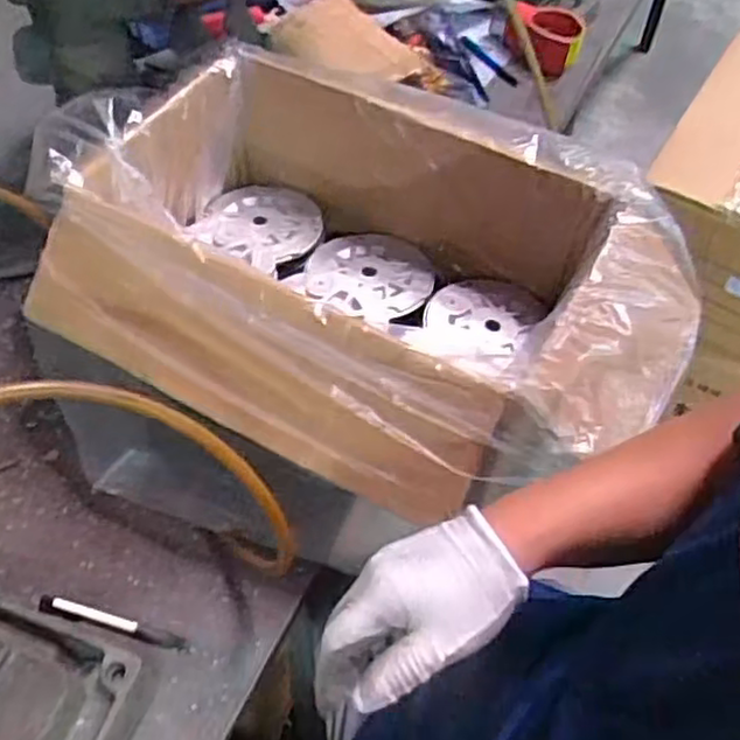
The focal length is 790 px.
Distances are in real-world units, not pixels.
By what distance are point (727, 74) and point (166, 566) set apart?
1061mm

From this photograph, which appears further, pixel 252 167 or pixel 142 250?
pixel 252 167

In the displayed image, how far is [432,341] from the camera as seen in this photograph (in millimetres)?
786

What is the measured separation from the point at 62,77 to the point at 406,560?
799 millimetres

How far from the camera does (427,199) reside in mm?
821

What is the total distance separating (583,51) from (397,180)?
487 mm

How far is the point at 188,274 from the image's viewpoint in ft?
2.14

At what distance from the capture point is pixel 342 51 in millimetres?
980

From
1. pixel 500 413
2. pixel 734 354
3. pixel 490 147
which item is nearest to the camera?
pixel 500 413

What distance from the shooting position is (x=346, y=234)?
0.90 m

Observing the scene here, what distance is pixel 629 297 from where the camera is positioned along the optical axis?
65.2cm

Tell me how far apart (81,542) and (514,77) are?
838 millimetres

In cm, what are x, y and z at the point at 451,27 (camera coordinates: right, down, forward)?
(11.7, -49.5, 114.6)

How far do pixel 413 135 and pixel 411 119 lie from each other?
0.01m

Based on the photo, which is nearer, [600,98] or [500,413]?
[500,413]

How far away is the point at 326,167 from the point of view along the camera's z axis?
34.52 inches

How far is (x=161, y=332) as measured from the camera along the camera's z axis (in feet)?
2.20

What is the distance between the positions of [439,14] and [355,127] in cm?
41.7

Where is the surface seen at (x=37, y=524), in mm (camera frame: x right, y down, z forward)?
(-313, 146, 748)

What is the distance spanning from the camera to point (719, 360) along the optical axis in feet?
3.62

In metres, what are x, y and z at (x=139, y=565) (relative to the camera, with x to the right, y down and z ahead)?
(-0.211, 0.179, 0.726)

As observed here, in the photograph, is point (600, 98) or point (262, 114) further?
point (600, 98)

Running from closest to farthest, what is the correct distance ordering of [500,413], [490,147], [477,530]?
[477,530], [500,413], [490,147]
